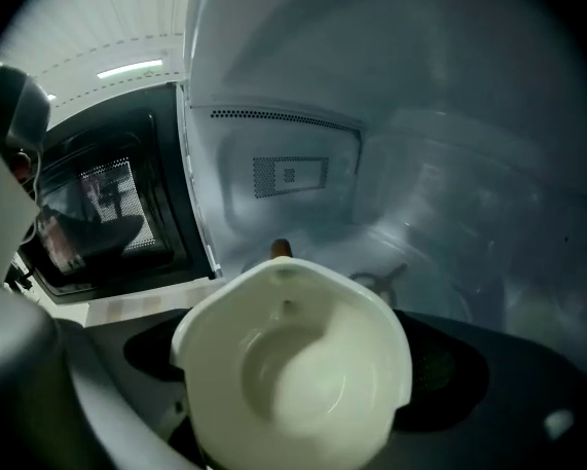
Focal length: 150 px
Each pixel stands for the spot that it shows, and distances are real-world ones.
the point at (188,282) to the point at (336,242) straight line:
22.7 cm
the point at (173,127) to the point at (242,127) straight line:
6.6 cm
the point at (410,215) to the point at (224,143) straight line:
27.5 cm
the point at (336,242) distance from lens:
23.0 cm
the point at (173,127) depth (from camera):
10.4 cm
